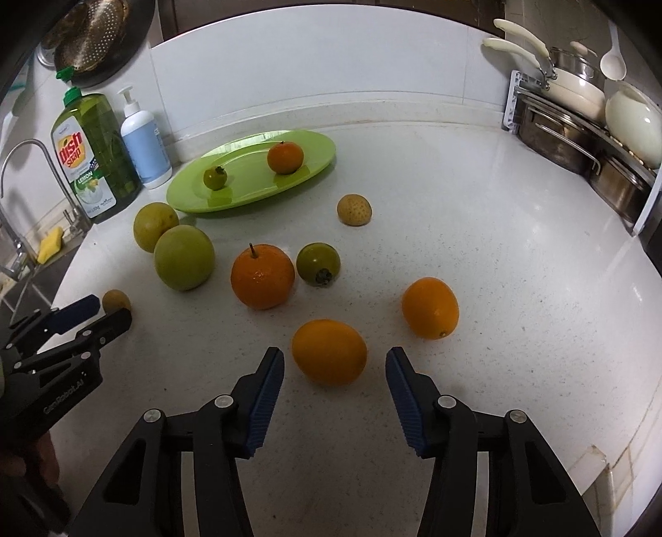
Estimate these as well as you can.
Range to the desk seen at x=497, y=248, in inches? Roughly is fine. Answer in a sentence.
Relative to the camera, the desk seen at x=497, y=248 sits at a depth of 7 in.

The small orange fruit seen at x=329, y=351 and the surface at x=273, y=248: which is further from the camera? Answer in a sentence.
Measured from the camera, the farther of the small orange fruit seen at x=329, y=351 and the surface at x=273, y=248 is the surface at x=273, y=248.

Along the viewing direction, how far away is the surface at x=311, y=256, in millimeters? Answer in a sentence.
Along the camera's viewing axis, the surface at x=311, y=256 is 158 mm out.

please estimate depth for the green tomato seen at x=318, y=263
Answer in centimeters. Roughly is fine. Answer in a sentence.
The distance between the lens and the green tomato seen at x=318, y=263 is 16 cm.

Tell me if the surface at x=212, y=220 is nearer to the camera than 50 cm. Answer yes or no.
yes

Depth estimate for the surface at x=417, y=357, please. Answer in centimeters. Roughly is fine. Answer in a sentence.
The distance from the camera to the surface at x=417, y=357 is 14 cm.

